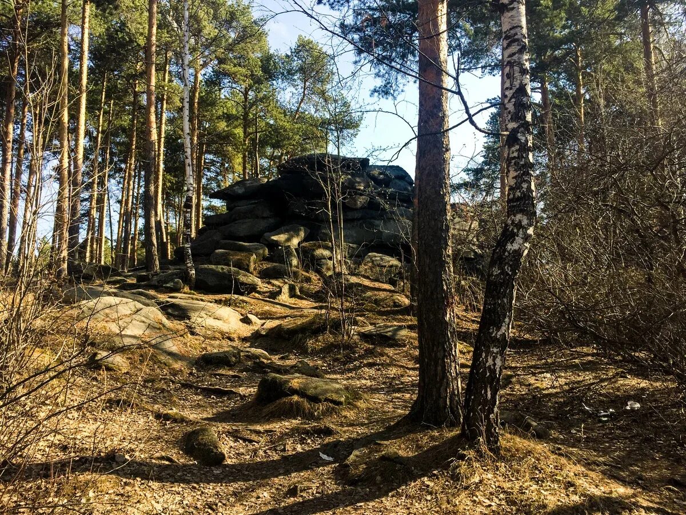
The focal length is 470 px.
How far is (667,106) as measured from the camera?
6.51 m

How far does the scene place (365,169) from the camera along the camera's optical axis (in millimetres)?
22656

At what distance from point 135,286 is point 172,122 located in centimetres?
1260

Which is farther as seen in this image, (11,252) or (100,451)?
(100,451)

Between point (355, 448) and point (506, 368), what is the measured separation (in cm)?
357

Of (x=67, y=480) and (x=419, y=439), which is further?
(x=419, y=439)

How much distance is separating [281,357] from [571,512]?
5.90m

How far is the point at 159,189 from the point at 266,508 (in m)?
15.9

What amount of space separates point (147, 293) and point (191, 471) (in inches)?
284

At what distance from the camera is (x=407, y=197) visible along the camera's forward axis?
2233 centimetres

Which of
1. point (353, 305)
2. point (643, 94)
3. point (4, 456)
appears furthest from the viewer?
point (353, 305)

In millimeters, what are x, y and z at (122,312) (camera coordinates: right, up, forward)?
(-3698, -914, 7836)

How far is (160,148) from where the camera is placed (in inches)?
714

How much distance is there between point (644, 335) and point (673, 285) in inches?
22.8

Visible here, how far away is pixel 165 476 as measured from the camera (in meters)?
4.22

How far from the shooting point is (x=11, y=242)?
328cm

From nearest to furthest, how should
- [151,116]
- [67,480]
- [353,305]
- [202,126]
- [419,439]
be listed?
[67,480] → [419,439] → [353,305] → [151,116] → [202,126]

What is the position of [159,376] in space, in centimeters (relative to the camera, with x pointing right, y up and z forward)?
(-267, -173, 679)

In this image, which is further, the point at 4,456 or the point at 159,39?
the point at 159,39

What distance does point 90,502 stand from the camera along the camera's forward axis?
355 cm

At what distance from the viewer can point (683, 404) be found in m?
4.79

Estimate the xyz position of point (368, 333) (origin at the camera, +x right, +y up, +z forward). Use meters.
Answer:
(0.50, -1.50, 9.24)

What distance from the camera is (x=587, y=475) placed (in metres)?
4.00
